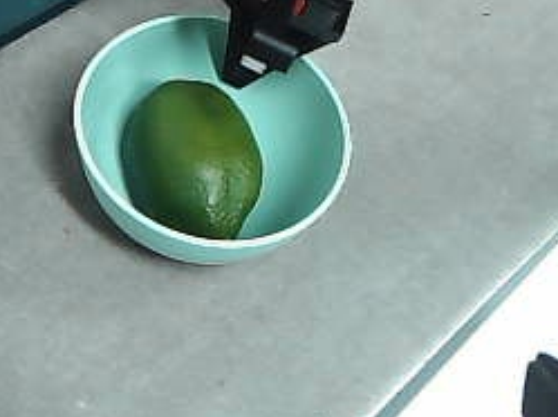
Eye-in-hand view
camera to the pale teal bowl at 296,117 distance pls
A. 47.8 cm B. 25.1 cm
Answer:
A. 47.8 cm
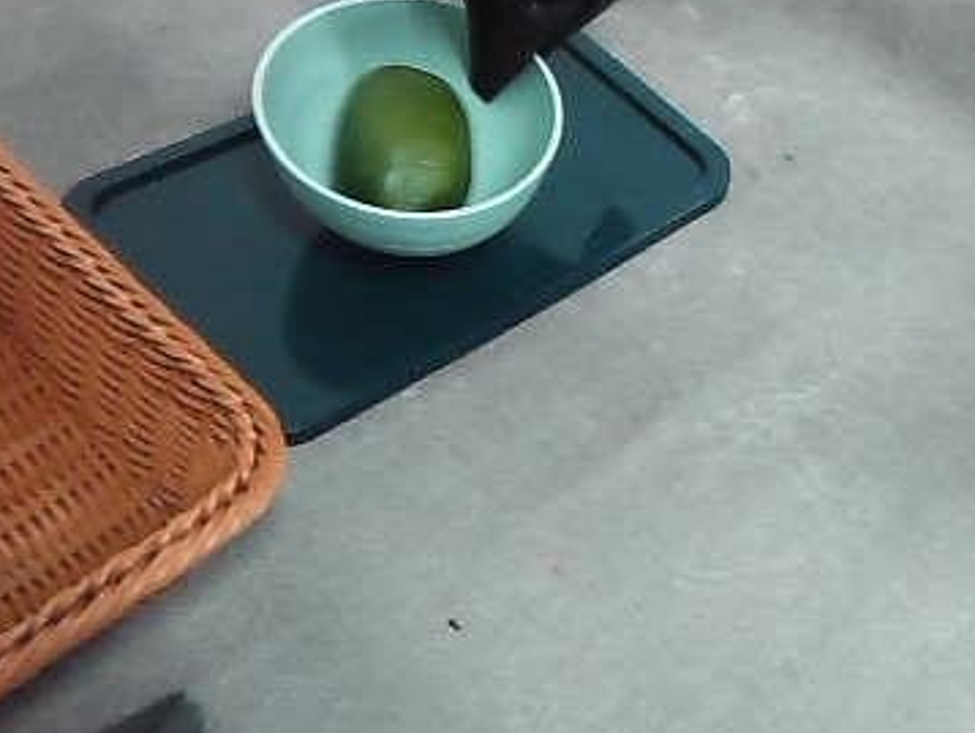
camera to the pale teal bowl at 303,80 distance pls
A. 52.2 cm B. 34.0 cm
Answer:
A. 52.2 cm
